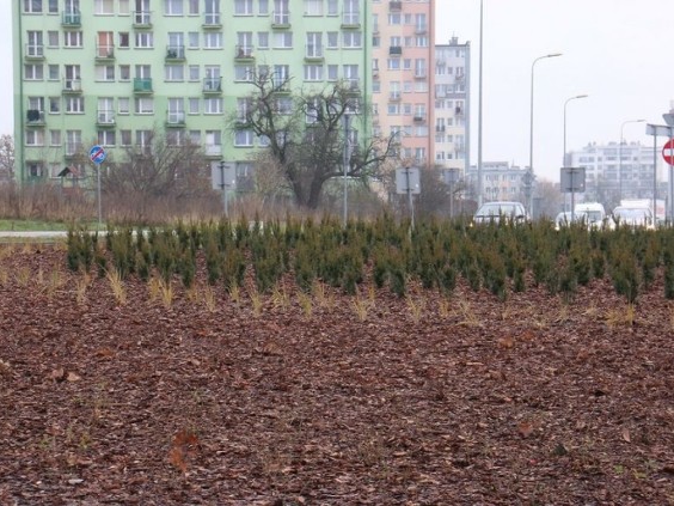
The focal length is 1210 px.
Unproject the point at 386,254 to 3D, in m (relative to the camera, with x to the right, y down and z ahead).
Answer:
(0.62, 0.01, 15.16)

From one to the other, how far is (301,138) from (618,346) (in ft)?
205

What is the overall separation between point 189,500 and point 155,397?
7.29ft

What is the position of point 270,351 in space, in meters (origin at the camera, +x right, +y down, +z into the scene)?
(-0.52, 0.76, 9.45)

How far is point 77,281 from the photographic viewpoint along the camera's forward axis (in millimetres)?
15012

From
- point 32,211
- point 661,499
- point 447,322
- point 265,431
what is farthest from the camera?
point 32,211

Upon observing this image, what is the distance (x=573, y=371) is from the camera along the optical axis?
28.1 feet

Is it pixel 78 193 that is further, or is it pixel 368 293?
pixel 78 193

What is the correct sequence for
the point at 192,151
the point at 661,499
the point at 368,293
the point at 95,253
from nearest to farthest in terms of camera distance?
the point at 661,499
the point at 368,293
the point at 95,253
the point at 192,151

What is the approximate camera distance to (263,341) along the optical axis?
396 inches

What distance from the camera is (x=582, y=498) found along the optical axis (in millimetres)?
5575

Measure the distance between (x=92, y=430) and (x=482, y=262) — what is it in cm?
873

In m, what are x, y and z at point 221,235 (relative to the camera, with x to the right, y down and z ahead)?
(-1.84, -0.29, 19.29)

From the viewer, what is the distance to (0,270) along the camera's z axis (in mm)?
17014

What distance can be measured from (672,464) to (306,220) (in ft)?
45.8

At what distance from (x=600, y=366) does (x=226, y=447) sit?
3345 millimetres

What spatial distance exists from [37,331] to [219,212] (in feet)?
109

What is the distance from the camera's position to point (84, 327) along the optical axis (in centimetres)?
1100

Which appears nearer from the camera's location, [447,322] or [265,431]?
[265,431]

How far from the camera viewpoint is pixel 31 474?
610cm

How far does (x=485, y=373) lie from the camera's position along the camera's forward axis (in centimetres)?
845

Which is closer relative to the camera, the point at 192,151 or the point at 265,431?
the point at 265,431

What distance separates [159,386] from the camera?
8.12m
